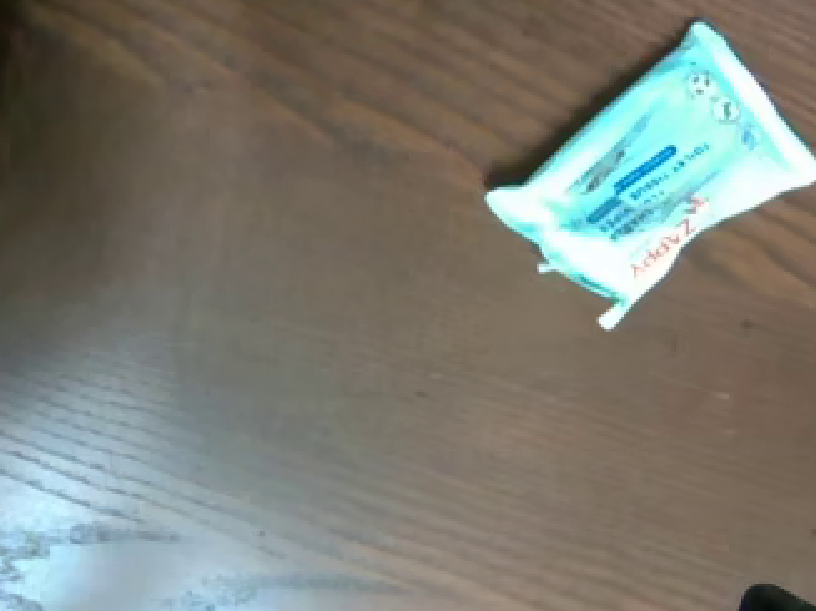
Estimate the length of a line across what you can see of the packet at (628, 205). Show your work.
Actual size: about 12.6 cm
Edges: (549, 271), (765, 93)
Apparent size = sqrt((765 - 549)^2 + (271 - 93)^2) = 280 px
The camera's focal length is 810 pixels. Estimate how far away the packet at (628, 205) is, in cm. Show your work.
Distance from the camera = focal length * actual size / apparent size = 810 * 12.6 / 280 = 36.5 cm
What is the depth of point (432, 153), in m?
0.352
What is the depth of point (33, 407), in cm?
33.8
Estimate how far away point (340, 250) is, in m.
0.351
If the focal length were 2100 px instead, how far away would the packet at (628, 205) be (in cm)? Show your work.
Distance from the camera = focal length * actual size / apparent size = 2100 * 12.6 / 280 = 94.5 cm
